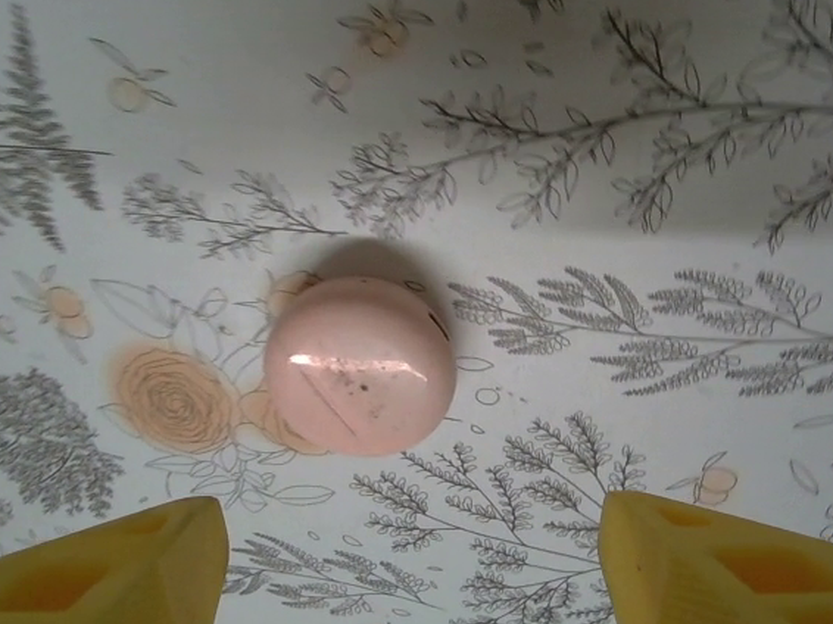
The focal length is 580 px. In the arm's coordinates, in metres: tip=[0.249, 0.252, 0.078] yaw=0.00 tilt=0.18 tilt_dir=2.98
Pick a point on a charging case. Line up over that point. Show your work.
Charging case: pixel (358, 365)
Spot straight below the gripper: (446, 368)
Error right in the image ≈ -0.020 m
Error up in the image ≈ 0.001 m
Image right, in the arm's axes = (cos(yaw), sin(yaw)) = (cos(0.00), sin(0.00)) = (1.000, 0.000)
Image up, in the arm's axes = (-sin(yaw), cos(yaw)) = (0.000, 1.000)
Move = error right × image right + error up × image up = -0.020 × (1.000, 0.000) + 0.001 × (0.000, 1.000) = (-0.020, 0.001) m
Goal = tip + move = (0.249, 0.252) + (-0.020, 0.001) = (0.229, 0.253) m
Length of the move = √((-0.020)² + 0.001²) = 0.02002 m
Lined up to begin with (within 0.02 m)? 0.02002 ≥ 0.02, so no
